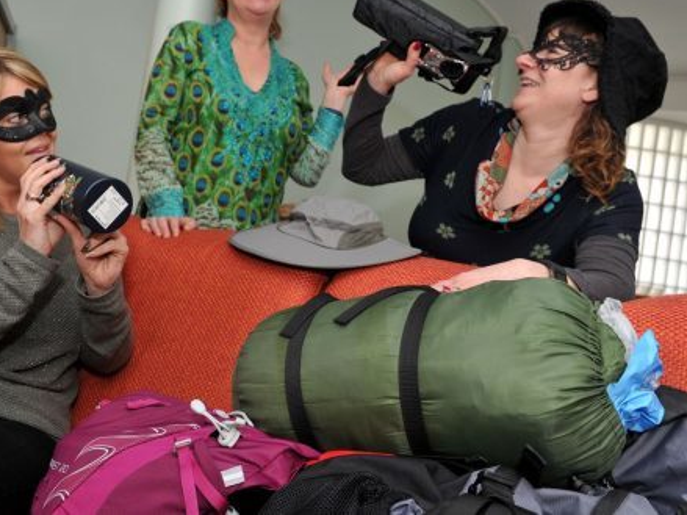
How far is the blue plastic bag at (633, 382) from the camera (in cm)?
132.2
